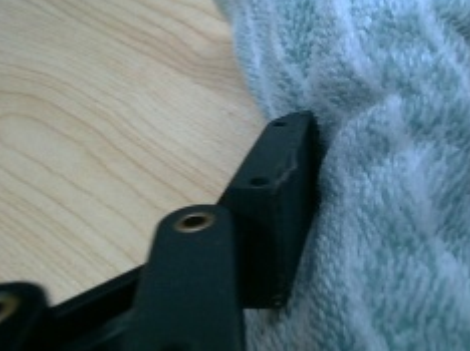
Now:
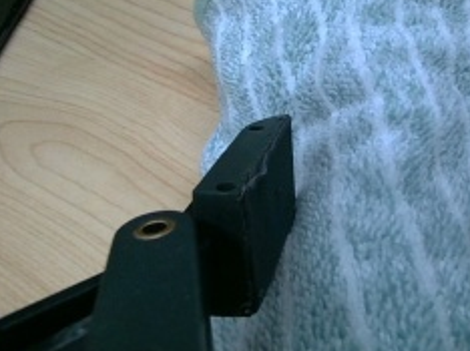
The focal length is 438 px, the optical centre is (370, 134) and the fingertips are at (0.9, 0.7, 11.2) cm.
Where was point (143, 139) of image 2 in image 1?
[117, 115]
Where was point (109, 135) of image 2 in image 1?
[79, 109]
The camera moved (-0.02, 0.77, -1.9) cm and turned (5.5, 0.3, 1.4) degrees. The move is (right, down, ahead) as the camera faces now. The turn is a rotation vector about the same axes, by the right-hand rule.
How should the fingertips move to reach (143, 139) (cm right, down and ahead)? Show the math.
Same point in image 1: (117, 115)
Lens distortion: small
With the camera's turn undone = (117, 115) rotated by (-5.5, -0.3, -1.4) degrees = (114, 163)
Disparity in x = 114 - 143 = -29 px
Pixels from centre = 114 - 370 = -256 px
Depth = (focal length * move right - pixels from centre * move ahead) / disparity = (438 * (-0.02) - (-256) * (-1.9)) / (-29) = (-8.76 - 486.4) / (-29) = -495.16 / (-29) = 17.1 cm
Right of the camera = (x - centre x) * depth / focal length = (143 - 370) * 17.1 / 438 = -8.9 cm
Down from the camera = (y - centre y) * depth / focal length = (139 - 134) * 17.1 / 438 = 0.2 cm
From the fingertips = (right, down, depth) - fingertips = (-8.9, 0.2, 17.1) - (0.9, 0.7, 11.2) = (-9.8, -0.5, 5.9) cm
Is that point where the fingertips would close? no
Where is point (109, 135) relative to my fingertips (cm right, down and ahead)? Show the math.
Same point in image 1: (79, 109)
Lens distortion: small
With the camera's turn undone = (79, 109) rotated by (-5.5, -0.3, -1.4) degrees = (76, 158)
Disparity in x = 76 - 109 = -33 px
Pixels from centre = 76 - 370 = -294 px
Depth = (focal length * move right - pixels from centre * move ahead) / disparity = (438 * (-0.02) - (-294) * (-1.9)) / (-33) = (-8.76 - 558.6) / (-33) = -567.36 / (-33) = 17.2 cm
Right of the camera = (x - centre x) * depth / focal length = (109 - 370) * 17.2 / 438 = -10.2 cm
Down from the camera = (y - centre y) * depth / focal length = (135 - 134) * 17.2 / 438 = 0.0 cm
From the fingertips = (right, down, depth) - fingertips = (-10.2, 0.0, 17.2) - (0.9, 0.7, 11.2) = (-11.1, -0.7, 6.0) cm
Is that point where the fingertips would close? no
